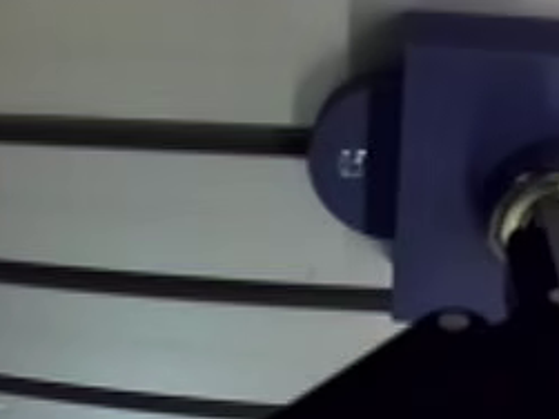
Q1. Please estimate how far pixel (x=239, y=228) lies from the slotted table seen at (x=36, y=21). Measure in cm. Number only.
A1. 7.9

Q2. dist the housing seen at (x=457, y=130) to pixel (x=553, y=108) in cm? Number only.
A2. 2.2

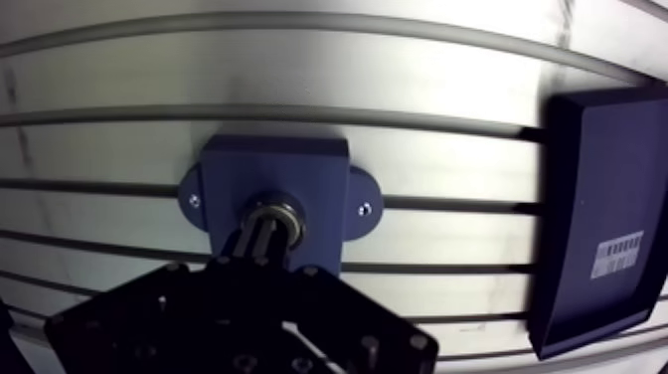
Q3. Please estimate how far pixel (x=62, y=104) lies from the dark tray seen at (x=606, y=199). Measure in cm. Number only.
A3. 36.5

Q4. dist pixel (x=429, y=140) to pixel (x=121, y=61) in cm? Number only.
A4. 17.9

